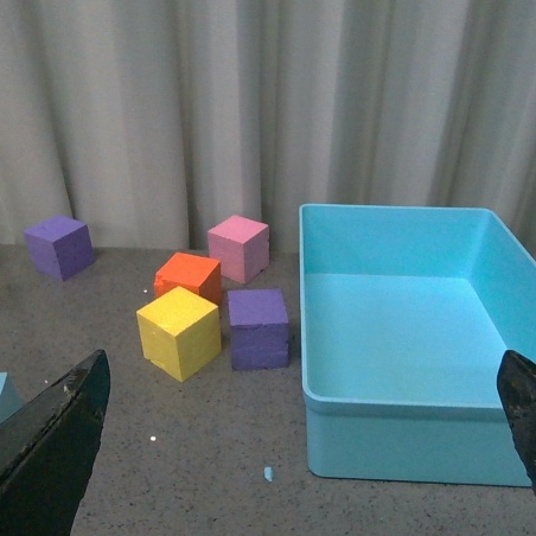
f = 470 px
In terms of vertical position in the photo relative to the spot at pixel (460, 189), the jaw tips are further down.
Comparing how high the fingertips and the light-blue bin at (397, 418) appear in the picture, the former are higher.
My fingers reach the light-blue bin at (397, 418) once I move 0.09 m to the right, 0.19 m down and 0.15 m forward.
